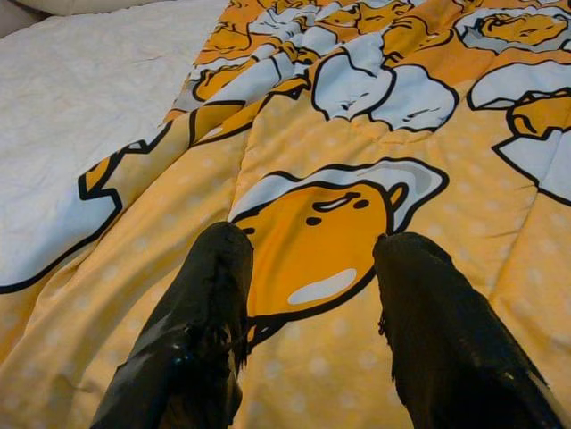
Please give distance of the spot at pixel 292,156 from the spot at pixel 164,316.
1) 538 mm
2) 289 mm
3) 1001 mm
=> 2
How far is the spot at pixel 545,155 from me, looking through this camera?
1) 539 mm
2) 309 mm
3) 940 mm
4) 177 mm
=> 2
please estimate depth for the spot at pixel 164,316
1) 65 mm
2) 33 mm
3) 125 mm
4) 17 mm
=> 1
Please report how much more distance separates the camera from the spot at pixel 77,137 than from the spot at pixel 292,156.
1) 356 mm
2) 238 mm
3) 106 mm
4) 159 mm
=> 4
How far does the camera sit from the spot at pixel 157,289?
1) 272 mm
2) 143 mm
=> 1
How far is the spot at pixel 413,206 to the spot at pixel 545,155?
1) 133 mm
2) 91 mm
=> 1
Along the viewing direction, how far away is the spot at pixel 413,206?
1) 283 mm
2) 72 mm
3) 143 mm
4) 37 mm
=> 1
